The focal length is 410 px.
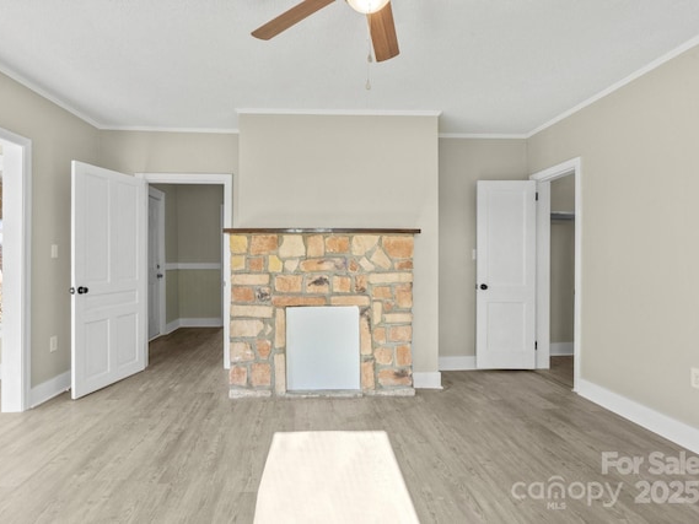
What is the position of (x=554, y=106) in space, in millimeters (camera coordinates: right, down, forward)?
(1827, -1393, 3722)

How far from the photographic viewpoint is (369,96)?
3467 millimetres

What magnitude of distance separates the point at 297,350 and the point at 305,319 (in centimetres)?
28

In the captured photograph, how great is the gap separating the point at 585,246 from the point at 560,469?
78.9 inches

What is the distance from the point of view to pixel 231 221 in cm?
431

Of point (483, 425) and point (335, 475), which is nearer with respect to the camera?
point (335, 475)

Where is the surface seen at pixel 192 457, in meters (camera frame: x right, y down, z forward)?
(-0.95, 1.18, 2.44)

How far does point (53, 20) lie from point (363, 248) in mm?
2580

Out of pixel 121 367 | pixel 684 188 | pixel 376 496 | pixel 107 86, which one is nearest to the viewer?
pixel 376 496

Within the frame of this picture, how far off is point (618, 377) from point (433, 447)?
1720 millimetres

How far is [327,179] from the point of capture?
380 centimetres

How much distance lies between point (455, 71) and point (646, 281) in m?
2.05

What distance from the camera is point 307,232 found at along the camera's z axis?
3.51 m

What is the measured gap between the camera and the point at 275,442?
266 centimetres

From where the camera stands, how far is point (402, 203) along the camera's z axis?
3.85 meters

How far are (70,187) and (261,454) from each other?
3.02 meters

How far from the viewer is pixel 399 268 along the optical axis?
11.9ft

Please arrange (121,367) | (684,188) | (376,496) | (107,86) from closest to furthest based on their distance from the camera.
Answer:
(376,496), (684,188), (107,86), (121,367)

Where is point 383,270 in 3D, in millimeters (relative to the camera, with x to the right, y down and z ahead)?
(299, 76, 3624)

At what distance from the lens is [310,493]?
210 cm

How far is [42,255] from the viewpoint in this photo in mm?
3361

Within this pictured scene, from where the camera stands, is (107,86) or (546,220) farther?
(546,220)
